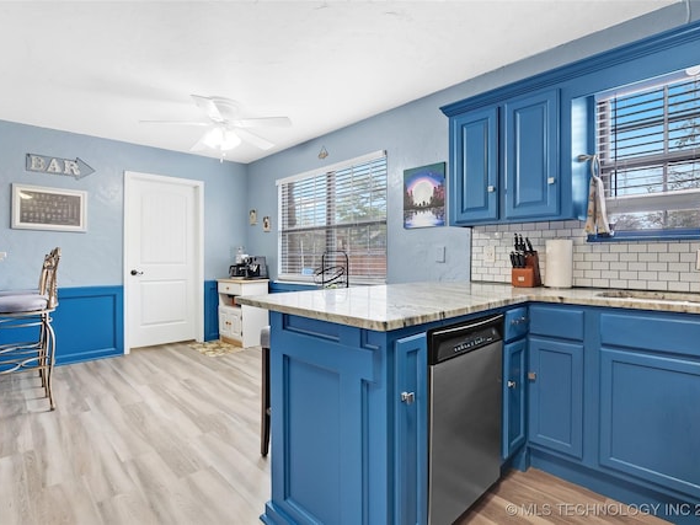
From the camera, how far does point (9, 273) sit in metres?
3.64

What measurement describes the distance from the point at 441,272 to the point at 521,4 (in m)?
1.77

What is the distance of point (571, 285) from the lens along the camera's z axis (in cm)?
235

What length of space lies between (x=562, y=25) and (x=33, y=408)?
14.1 feet

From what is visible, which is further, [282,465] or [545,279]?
[545,279]

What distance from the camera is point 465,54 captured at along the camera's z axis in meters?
2.56

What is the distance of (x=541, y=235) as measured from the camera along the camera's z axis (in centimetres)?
255

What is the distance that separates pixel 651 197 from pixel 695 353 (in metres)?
0.98

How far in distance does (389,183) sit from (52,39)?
255 cm

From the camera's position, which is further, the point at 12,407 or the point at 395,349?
the point at 12,407

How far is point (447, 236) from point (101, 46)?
266 centimetres

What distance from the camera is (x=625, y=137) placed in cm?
227

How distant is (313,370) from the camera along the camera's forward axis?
1406mm

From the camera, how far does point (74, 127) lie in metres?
3.83

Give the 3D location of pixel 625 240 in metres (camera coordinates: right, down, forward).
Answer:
(1.52, -0.12, 2.21)

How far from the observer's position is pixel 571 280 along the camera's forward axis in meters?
2.36

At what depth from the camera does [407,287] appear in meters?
2.39

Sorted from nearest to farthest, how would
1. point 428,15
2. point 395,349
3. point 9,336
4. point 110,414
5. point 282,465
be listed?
point 395,349, point 282,465, point 428,15, point 110,414, point 9,336

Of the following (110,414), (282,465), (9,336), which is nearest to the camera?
(282,465)

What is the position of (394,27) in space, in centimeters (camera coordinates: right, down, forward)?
(25, -135, 224)

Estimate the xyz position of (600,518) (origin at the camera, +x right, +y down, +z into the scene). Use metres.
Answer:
(1.07, 1.09, 1.70)

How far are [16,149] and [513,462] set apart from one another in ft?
16.1
